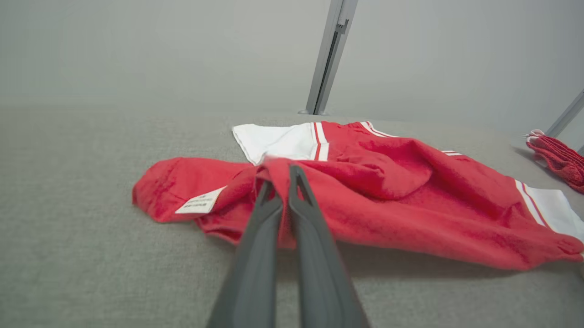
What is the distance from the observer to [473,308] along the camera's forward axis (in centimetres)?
15.6

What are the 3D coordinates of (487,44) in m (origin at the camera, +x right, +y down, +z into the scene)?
(0.600, -0.348, 0.661)

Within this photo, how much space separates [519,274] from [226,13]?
2.119ft

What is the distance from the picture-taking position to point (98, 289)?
0.414 feet

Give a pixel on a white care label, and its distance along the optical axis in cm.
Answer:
[200, 202], 16.7 cm

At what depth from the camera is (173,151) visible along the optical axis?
23.8 centimetres

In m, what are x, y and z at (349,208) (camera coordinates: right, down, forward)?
(0.034, 0.031, 0.134)

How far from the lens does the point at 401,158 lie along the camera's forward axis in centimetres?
25.7

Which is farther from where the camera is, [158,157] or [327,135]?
[327,135]

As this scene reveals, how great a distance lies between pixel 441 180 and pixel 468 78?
27.49 inches

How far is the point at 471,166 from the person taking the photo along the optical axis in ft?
0.836

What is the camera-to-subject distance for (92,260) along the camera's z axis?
5.42 inches

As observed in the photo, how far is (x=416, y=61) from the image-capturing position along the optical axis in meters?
0.660

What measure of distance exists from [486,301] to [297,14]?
0.606 m

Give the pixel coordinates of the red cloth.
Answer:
(365,201)

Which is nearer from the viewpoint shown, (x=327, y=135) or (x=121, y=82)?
(x=327, y=135)

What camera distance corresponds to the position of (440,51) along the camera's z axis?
654 millimetres

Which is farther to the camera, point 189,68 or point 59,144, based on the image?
point 189,68

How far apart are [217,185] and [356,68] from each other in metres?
0.589
